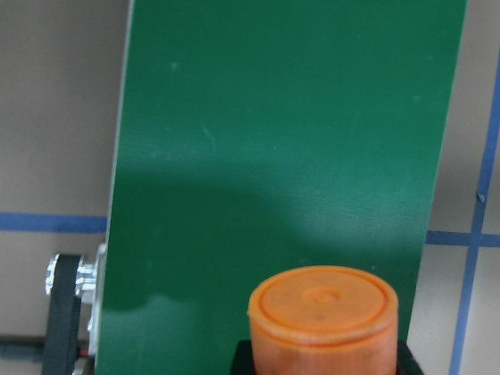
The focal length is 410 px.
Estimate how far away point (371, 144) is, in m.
0.195
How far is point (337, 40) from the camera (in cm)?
18.3
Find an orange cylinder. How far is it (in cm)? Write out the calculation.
Location: (324, 320)
Edges: (253, 347), (395, 347)
Span in pixels = 395 - 253 = 142 px
Actual span ~ 4.3 cm
Depth = focal length * actual span / span in pixels = 410 * 4.3 / 142 = 12.4 cm
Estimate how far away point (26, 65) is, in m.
0.214
